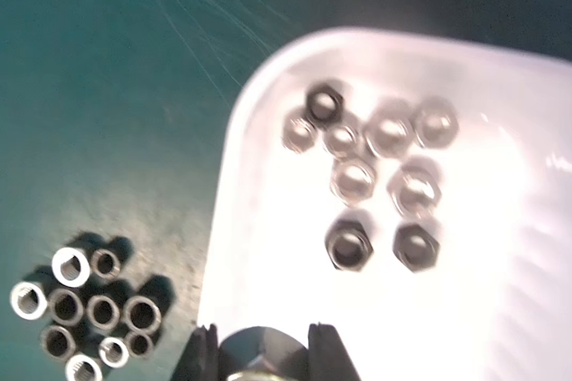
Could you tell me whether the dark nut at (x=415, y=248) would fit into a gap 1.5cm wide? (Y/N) N.
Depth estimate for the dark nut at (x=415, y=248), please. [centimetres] 19.8
